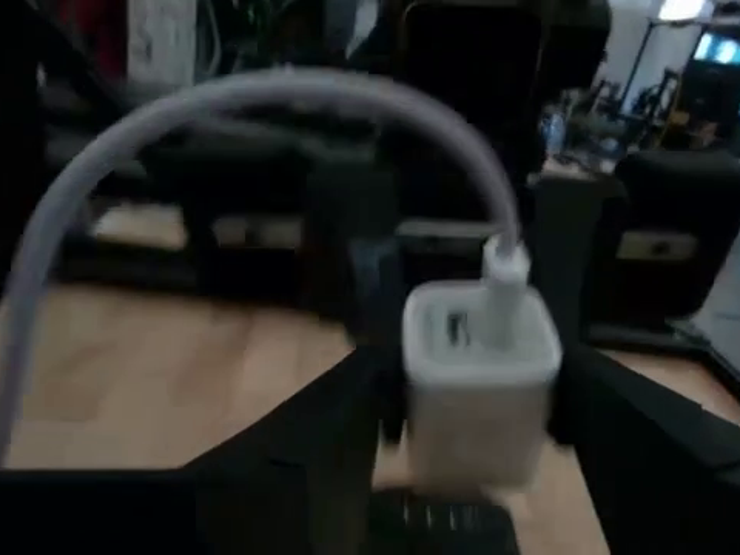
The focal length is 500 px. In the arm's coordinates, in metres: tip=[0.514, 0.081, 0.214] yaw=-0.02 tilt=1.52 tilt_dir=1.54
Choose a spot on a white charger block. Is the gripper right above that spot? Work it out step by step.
White charger block: pixel (481, 383)
Going straight down, the gripper lands: below the picture
Gap right in the picture ≈ 0.000 m
Gap up in the picture ≈ -0.012 m (as if seen from straight overhead; perspective puts the point's pixel above the landing spot)
Picture right, in the arm's axes = (cos(yaw), sin(yaw)) = (cos(-0.02), sin(-0.02)) = (1.000, -0.020)
Picture up, in the arm's axes = (-sin(yaw), cos(yaw)) = (0.020, 1.000)
Move = gap right × picture right + gap up × picture up = 0.000 × (1.000, -0.020) + (-0.012) × (0.020, 1.000) = (0.000, -0.012) m
Target = tip + move = (0.514, 0.081) + (0.000, -0.012) = (0.514, 0.069) m
Distance to move = √(0.000² + (-0.012)²) = 0.012 m
Lined up (within 0.02 m)? 0.012 < 0.02, so yes
